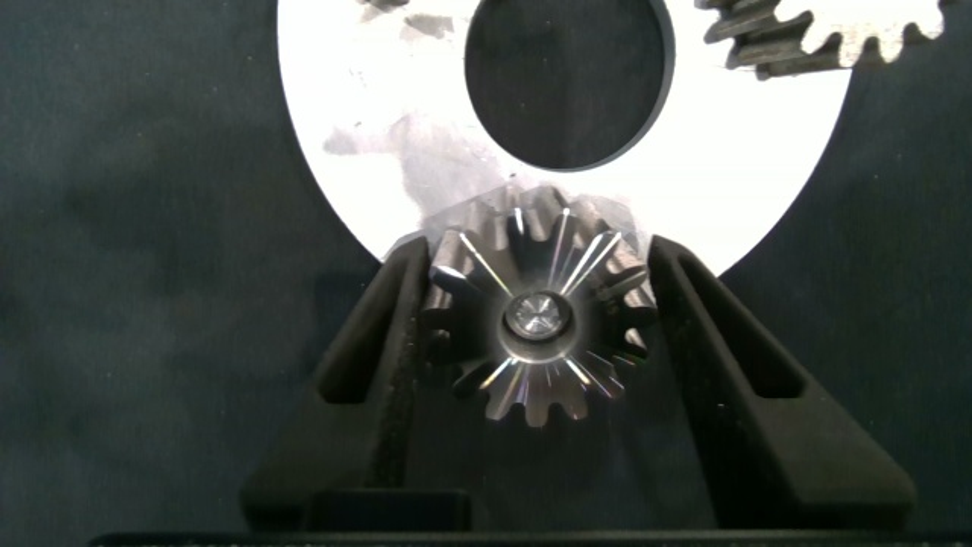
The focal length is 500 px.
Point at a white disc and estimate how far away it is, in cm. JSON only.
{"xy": [706, 180], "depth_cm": 12.6}
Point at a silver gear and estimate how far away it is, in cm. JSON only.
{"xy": [541, 306], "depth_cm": 10.7}
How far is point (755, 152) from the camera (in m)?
0.125
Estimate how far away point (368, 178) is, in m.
0.124
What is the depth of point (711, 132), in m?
0.123
